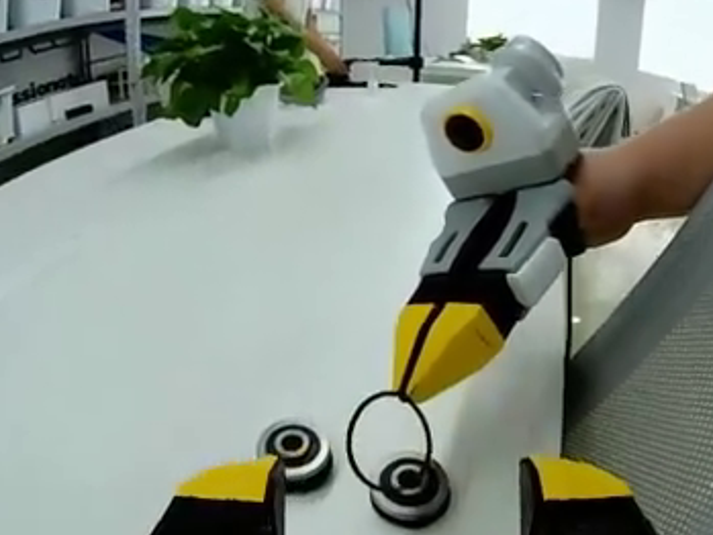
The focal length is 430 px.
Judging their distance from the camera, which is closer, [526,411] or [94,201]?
[526,411]

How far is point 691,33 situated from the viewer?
345.8 cm

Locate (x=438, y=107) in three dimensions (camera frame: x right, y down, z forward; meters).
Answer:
(0.042, -0.086, 0.217)

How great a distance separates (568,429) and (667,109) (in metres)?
5.529

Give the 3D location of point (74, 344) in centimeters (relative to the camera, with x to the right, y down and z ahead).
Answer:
(-26.1, 6.9, 33.2)

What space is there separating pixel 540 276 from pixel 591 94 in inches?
40.09

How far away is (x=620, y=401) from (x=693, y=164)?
0.560 ft

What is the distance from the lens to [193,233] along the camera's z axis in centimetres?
51.1

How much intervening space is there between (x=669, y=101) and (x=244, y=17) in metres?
5.300

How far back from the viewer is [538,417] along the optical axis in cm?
25.6

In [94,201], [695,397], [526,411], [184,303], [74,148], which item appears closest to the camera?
[695,397]

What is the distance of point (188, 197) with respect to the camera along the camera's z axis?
0.624m

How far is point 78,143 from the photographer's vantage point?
223.0cm

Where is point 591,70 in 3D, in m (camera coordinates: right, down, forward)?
(2.733, -2.397, 4.234)

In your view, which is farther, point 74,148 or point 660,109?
point 660,109

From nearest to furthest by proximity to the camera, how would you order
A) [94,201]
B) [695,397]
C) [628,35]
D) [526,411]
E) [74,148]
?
[695,397] → [526,411] → [94,201] → [74,148] → [628,35]

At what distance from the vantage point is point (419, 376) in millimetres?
175

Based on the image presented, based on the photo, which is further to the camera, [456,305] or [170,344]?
[170,344]

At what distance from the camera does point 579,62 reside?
4.248m

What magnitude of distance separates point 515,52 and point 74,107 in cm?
261.7

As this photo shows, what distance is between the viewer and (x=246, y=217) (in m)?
0.547

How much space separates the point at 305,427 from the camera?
24.1 cm

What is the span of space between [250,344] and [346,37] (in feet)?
17.191
